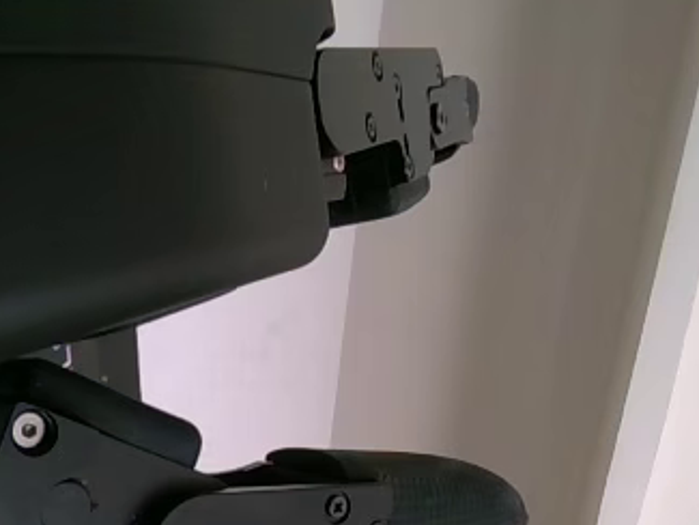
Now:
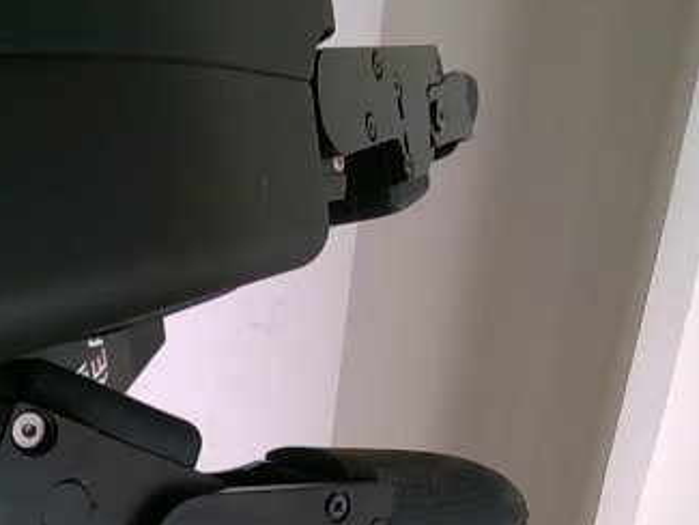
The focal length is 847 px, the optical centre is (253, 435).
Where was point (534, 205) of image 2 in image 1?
[533, 219]
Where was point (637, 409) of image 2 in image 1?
[637, 425]
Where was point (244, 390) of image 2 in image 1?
[238, 414]
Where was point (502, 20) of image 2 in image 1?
[500, 32]
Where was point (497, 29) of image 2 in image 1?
[496, 40]
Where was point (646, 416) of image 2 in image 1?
[645, 432]
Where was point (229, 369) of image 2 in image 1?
[222, 394]
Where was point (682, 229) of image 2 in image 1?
[683, 244]
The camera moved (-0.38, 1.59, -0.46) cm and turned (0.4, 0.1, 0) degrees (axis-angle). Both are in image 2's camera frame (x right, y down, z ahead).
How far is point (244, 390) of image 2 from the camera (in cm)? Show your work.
Match in image 1: (238, 414)
Lens distortion: small
With the camera's turn undone = (238, 414) rotated by (-0.4, -0.1, 0) degrees = (237, 420)
Shift in y = 420 - 390 = 30 px
Pixels from centre = 420 - 435 = -15 px
Depth = (focal length * move down - pixels from centre * move ahead) / shift = (847 * 1.59 - (-15) * (-0.46)) / 30 = (1346.73 - 6.9) / 30 = 1339.83 / 30 = 44.7 cm
